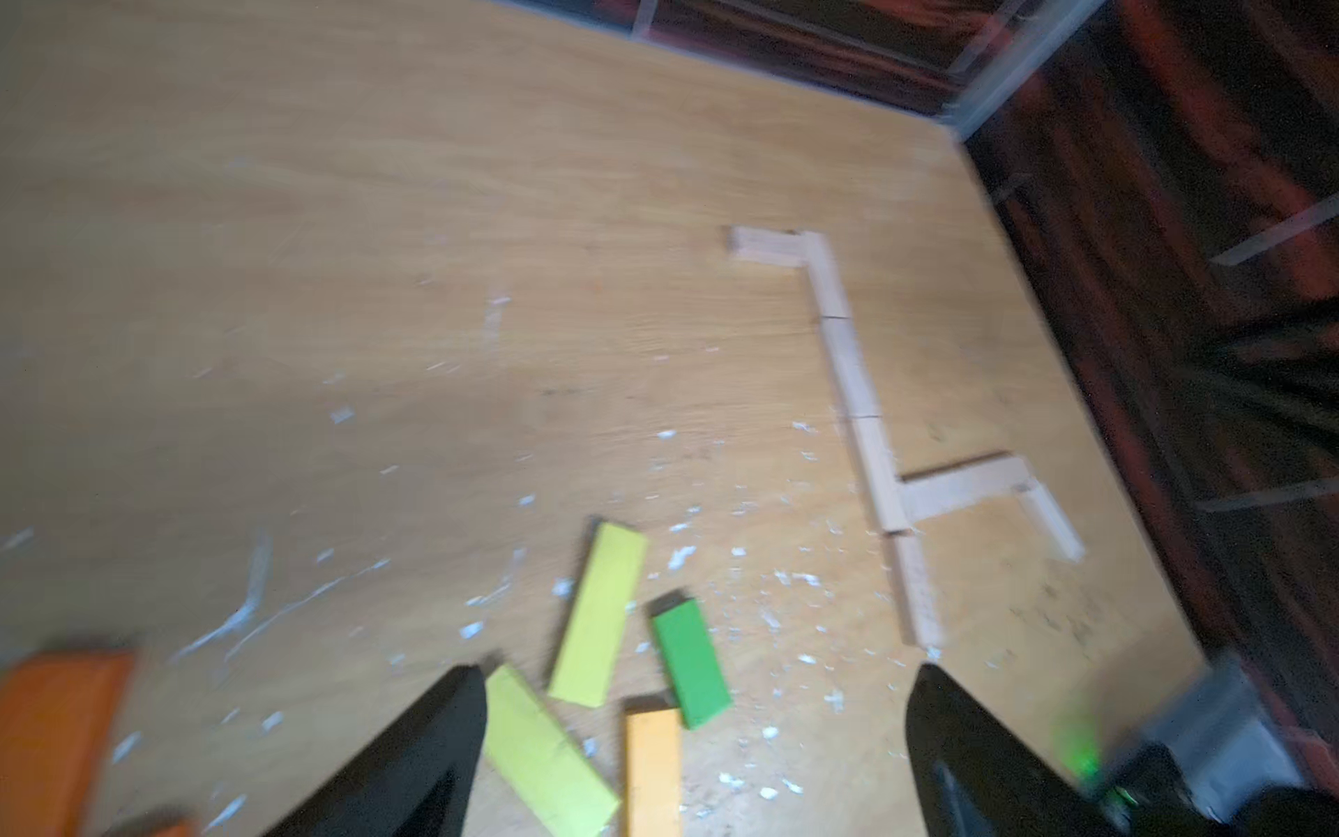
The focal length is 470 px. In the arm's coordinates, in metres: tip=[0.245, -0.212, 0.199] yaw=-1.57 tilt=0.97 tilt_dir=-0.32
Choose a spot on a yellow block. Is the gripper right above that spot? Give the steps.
Yellow block: pixel (653, 727)
Where the gripper would land: (537, 665)
Error right in the picture ~ 0.062 m
Error up in the picture ~ -0.028 m
Picture right, in the arm's axes = (cos(yaw), sin(yaw)) = (cos(-1.57), sin(-1.57)) = (0.001, -1.000)
Picture up, in the arm's axes = (-sin(yaw), cos(yaw)) = (1.000, 0.001)
Move = error right * picture right + error up * picture up = 0.062 * (0.001, -1.000) + (-0.028) * (1.000, 0.001) = (-0.028, -0.062) m
Target = tip + move = (0.245, -0.212) + (-0.028, -0.062) = (0.217, -0.274) m
Distance to move = sqrt((-0.028)**2 + (-0.062)**2) = 0.068 m
Lined up (within 0.02 m)? 0.068 >= 0.02, so no
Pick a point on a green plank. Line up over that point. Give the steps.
Green plank: pixel (583, 669)
Where the gripper would land: (537, 665)
Error right in the picture ~ 0.022 m
Error up in the picture ~ -0.002 m
Picture right, in the arm's axes = (cos(yaw), sin(yaw)) = (cos(-1.57), sin(-1.57)) = (0.001, -1.000)
Picture up, in the arm's axes = (-sin(yaw), cos(yaw)) = (1.000, 0.001)
Move = error right * picture right + error up * picture up = 0.022 * (0.001, -1.000) + (-0.002) * (1.000, 0.001) = (-0.002, -0.022) m
Target = tip + move = (0.245, -0.212) + (-0.002, -0.022) = (0.243, -0.234) m
Distance to move = sqrt((-0.002)**2 + (-0.022)**2) = 0.022 m
Lined up already (within 0.02 m)? 0.022 >= 0.02, so no
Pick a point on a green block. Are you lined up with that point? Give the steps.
Green block: pixel (681, 629)
Where the gripper would land: (537, 665)
Error right in the picture ~ 0.077 m
Error up in the picture ~ 0.018 m
Picture right, in the arm's axes = (cos(yaw), sin(yaw)) = (cos(-1.57), sin(-1.57)) = (0.001, -1.000)
Picture up, in the arm's axes = (-sin(yaw), cos(yaw)) = (1.000, 0.001)
Move = error right * picture right + error up * picture up = 0.077 * (0.001, -1.000) + 0.018 * (1.000, 0.001) = (0.018, -0.077) m
Target = tip + move = (0.245, -0.212) + (0.018, -0.077) = (0.263, -0.289) m
Distance to move = sqrt(0.018**2 + (-0.077)**2) = 0.079 m
Lined up (within 0.02 m)? 0.079 >= 0.02, so no
